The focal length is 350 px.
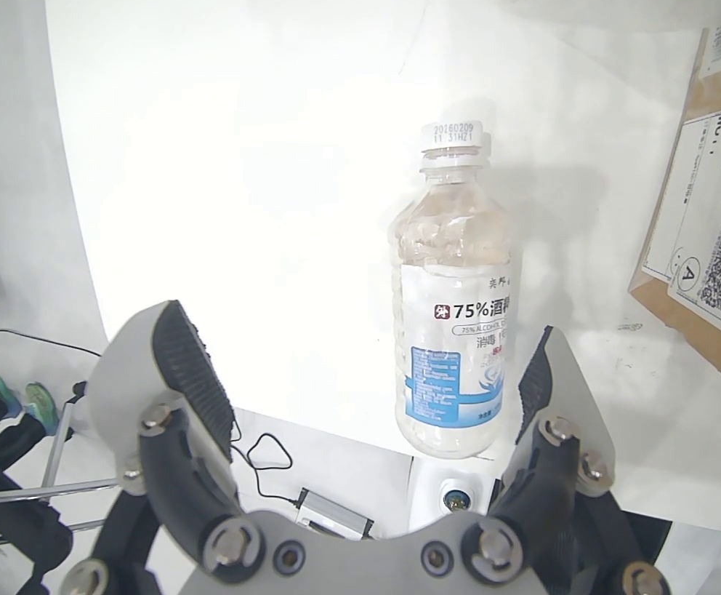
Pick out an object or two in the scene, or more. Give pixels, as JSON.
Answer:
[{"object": "clear plastic bottle", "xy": [452, 305]}]

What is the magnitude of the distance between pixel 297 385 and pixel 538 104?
255mm

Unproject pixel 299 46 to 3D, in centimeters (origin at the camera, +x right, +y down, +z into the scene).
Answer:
(-3.5, -14.5, 20.2)

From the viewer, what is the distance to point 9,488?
991 millimetres

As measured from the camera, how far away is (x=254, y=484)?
124.1cm

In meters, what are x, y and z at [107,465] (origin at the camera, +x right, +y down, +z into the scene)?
(-1.156, 0.763, 1.512)

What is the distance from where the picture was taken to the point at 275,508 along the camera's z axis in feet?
4.003

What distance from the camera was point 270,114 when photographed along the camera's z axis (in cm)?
22.0

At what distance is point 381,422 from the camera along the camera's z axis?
28.2 cm

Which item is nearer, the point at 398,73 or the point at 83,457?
the point at 398,73

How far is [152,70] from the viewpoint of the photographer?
0.232 meters

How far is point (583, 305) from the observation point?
207 millimetres

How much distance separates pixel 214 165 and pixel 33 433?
6.264ft

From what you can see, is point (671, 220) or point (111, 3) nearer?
point (671, 220)

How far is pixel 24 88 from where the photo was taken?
3.234ft

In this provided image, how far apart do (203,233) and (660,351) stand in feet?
1.056

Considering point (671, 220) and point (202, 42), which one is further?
point (202, 42)

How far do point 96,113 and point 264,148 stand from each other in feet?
0.471
